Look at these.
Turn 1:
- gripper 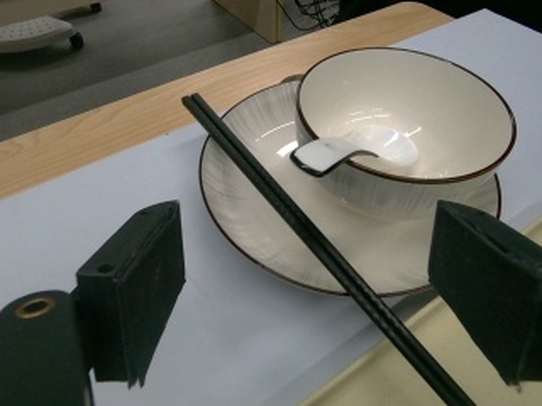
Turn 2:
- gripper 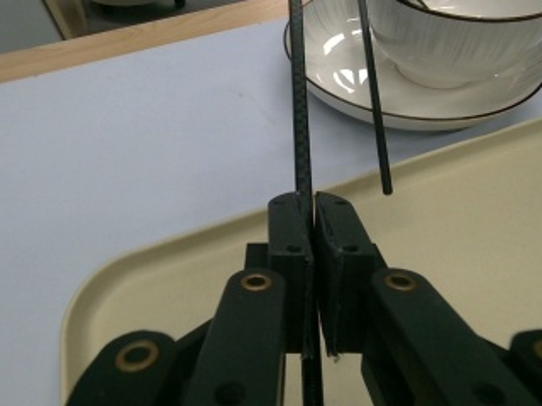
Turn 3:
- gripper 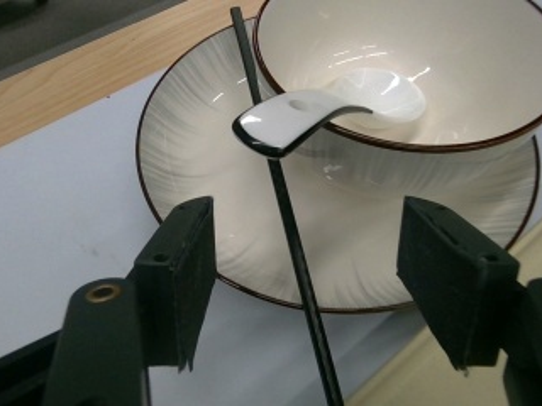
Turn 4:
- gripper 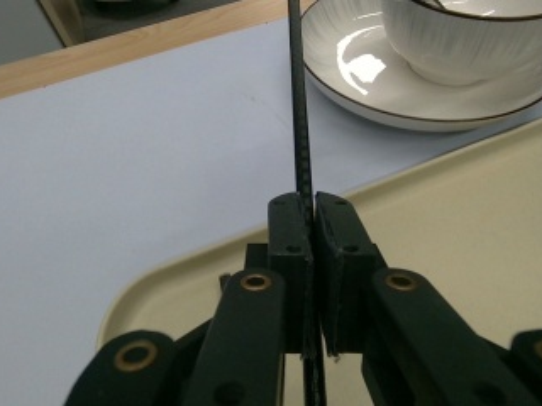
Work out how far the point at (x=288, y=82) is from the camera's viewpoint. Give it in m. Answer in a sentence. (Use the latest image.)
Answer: The distance between the camera and the point at (x=288, y=82) comes out to 0.286 metres.
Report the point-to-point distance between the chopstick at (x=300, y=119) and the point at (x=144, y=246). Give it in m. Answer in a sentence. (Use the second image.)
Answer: The straight-line distance between the chopstick at (x=300, y=119) and the point at (x=144, y=246) is 0.112 metres.
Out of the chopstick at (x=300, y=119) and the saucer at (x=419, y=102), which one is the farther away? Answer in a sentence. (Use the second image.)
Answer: When the chopstick at (x=300, y=119) and the saucer at (x=419, y=102) are compared by camera distance, the farther is the saucer.
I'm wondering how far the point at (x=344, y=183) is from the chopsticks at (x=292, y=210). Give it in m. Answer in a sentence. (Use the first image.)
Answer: The actual distance between the chopsticks at (x=292, y=210) and the point at (x=344, y=183) is close to 0.032 metres.
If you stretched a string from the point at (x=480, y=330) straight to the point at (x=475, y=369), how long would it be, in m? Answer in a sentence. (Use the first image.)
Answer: Between the point at (x=480, y=330) and the point at (x=475, y=369), the distance is 0.120 metres.
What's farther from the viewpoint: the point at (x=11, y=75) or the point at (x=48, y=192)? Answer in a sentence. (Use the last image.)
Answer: For the point at (x=11, y=75) versus the point at (x=48, y=192), the deeper object is the point at (x=11, y=75).
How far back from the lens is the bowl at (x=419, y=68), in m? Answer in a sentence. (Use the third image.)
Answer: Seen from the camera, the bowl at (x=419, y=68) lies at a depth of 0.180 metres.
